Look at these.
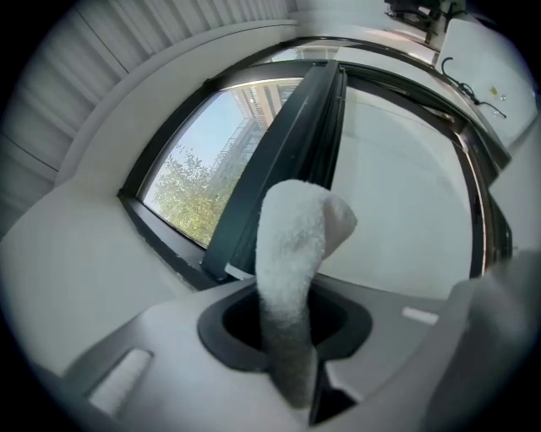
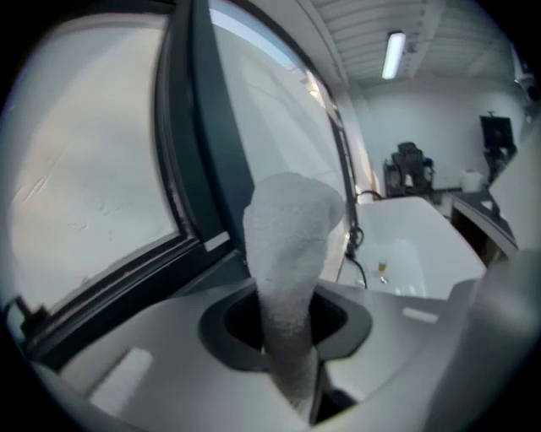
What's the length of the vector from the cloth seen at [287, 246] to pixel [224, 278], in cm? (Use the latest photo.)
11
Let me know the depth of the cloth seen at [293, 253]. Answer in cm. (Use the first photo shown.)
8
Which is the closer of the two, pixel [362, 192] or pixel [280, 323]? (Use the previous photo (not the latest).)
pixel [280, 323]
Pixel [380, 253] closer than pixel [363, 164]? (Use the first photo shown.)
yes
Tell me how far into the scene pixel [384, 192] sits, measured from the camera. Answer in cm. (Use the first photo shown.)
22
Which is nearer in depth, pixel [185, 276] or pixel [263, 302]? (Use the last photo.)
pixel [263, 302]
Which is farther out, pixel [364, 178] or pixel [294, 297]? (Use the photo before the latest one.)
pixel [364, 178]
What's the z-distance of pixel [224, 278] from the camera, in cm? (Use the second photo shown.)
13
